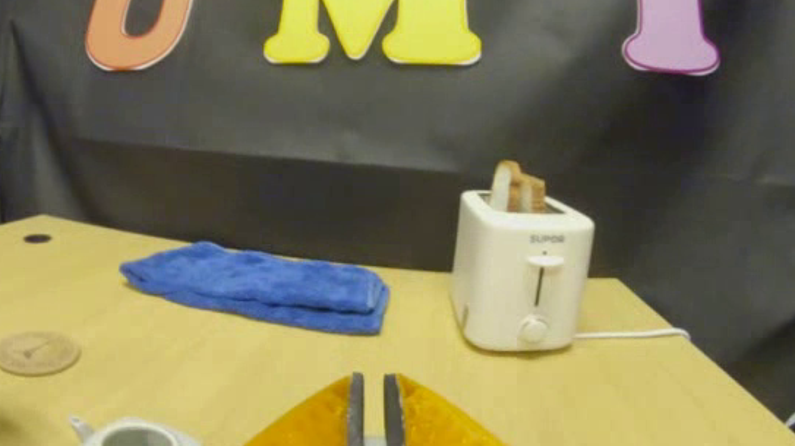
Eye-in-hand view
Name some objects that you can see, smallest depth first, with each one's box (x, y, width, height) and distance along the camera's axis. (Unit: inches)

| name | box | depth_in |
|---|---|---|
| white toaster | [452, 190, 142, 161] | 17.1 |
| blue towel | [120, 241, 269, 92] | 21.2 |

